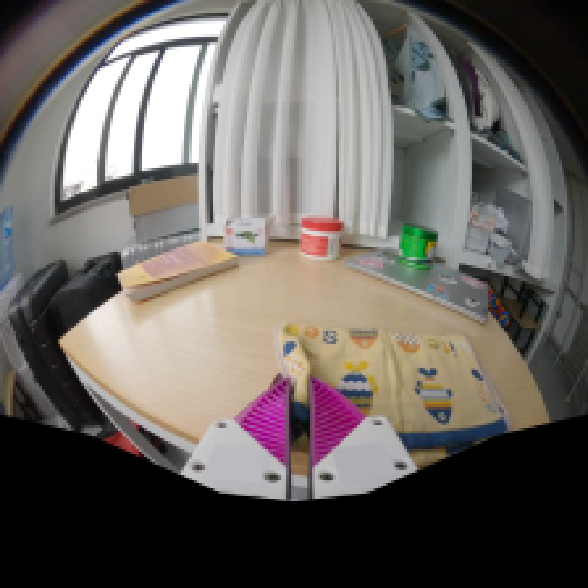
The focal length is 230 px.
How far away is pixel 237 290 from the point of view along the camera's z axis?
374mm

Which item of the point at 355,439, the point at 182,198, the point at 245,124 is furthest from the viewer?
the point at 182,198

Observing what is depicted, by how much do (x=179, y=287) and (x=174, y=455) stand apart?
0.827 m

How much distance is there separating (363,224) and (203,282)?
402mm

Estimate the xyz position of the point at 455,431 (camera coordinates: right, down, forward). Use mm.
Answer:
(135, 116, 127)

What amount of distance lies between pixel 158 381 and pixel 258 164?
553 mm

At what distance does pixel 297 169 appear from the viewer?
55.3 centimetres

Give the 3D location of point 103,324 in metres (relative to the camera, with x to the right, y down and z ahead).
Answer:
(-0.293, 0.047, 0.256)

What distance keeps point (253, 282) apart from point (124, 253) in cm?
70.3

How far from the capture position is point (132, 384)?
174 millimetres

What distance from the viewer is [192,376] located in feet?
0.654

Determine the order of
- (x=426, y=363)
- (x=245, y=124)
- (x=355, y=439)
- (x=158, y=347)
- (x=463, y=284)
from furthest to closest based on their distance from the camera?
(x=245, y=124), (x=463, y=284), (x=158, y=347), (x=426, y=363), (x=355, y=439)

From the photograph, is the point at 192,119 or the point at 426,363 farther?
the point at 192,119

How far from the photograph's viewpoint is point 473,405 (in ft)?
0.485

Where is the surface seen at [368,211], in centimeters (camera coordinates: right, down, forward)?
(18.6, -20.5, 52.9)

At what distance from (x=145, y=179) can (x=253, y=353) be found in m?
0.935

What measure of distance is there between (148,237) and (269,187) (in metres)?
0.573

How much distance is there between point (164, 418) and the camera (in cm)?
15.0

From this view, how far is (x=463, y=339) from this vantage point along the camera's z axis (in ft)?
0.789

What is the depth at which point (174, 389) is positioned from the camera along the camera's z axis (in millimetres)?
181

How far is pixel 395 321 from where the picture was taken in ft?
0.981

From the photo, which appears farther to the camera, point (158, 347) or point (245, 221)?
point (245, 221)

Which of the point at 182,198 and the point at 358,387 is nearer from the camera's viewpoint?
the point at 358,387
